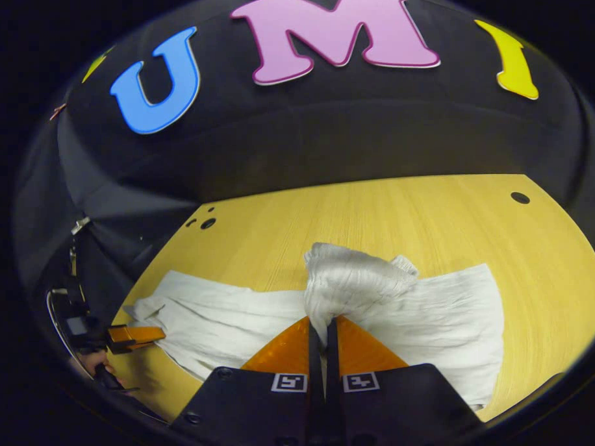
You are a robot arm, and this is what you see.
**how far apart the spot at pixel column 364, row 113 and the table located at column 423, row 216
(Unit: cm)**
about 26.5cm

**What is the distance between the camera and the table located at column 423, row 216? (Unit: cm)**
about 35.0cm

**depth of the spot at pixel column 209, row 121
(Unit: cm)**
about 39.3cm

**For this image, determine the depth of the spot at pixel column 425, row 143. (Unit: cm)**
about 38.5cm

**Do you think the spot at pixel column 207, row 334 or the spot at pixel column 364, row 113 is closer to the camera?**
the spot at pixel column 207, row 334

**ok so the spot at pixel column 306, row 139 and the spot at pixel column 330, row 117, which one is further away from the camera in this shot**
the spot at pixel column 306, row 139

**Tell me the distance from the camera to the spot at pixel column 268, row 91. (Unit: cm)**
about 33.0cm

